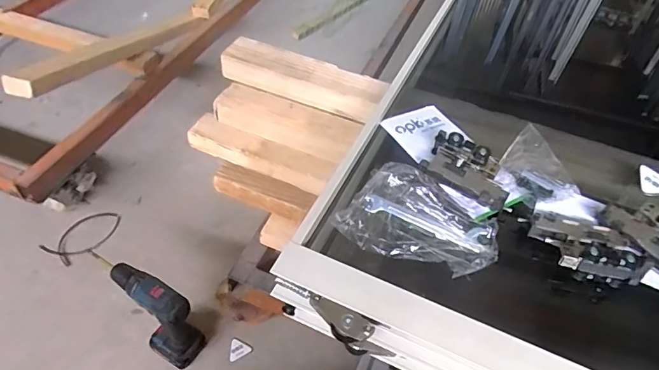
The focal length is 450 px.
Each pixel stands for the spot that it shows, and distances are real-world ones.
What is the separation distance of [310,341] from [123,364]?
366 mm

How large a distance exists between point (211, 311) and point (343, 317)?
68.7 centimetres

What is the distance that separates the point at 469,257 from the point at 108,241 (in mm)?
947

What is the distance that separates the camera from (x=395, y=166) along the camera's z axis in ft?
1.389

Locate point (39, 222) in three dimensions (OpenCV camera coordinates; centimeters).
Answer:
(-67.1, 8.6, 104.2)

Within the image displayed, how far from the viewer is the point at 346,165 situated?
0.435m

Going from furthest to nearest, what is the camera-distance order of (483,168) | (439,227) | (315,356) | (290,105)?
(315,356)
(290,105)
(483,168)
(439,227)

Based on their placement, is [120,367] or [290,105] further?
[120,367]

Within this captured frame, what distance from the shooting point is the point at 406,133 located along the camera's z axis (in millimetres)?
501

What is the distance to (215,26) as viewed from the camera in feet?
4.745

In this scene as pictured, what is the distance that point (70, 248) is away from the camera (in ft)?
3.398

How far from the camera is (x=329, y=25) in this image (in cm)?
183.7

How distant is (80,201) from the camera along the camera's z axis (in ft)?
3.593

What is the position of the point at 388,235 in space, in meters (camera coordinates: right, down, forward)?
(0.051, 0.043, 0.385)

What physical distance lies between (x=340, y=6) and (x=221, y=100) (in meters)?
1.357

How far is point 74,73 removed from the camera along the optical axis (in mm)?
934

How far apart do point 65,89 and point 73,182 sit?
434 mm

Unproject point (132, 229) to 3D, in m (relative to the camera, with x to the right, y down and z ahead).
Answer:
(-0.480, 0.109, 1.101)

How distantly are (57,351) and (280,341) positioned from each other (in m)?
0.442

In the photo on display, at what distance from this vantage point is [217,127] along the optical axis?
2.410 ft

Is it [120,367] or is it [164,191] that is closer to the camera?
[120,367]

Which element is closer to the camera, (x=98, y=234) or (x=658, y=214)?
(x=658, y=214)

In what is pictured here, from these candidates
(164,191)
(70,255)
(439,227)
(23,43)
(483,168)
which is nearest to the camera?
(439,227)
